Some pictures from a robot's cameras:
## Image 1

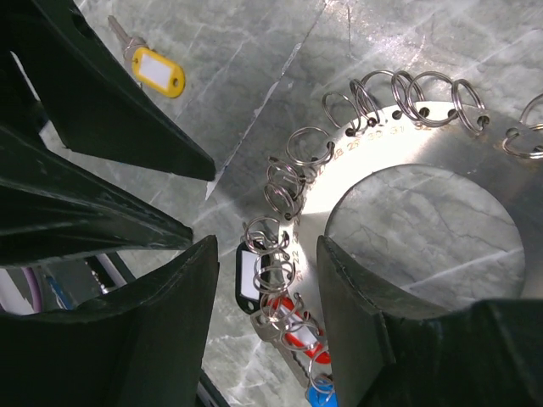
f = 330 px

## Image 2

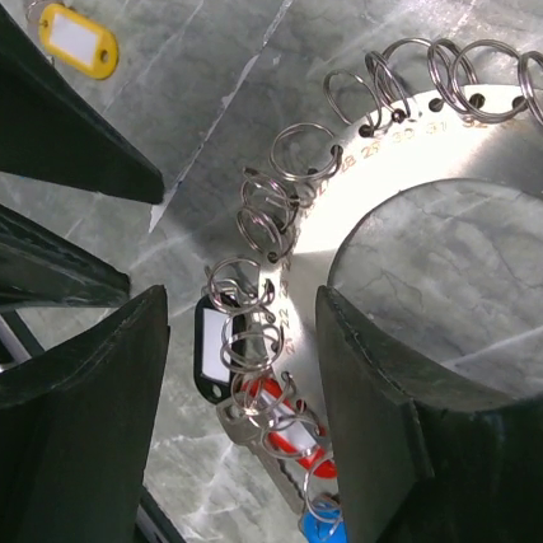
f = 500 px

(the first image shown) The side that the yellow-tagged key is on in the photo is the left.
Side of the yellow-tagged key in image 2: left.
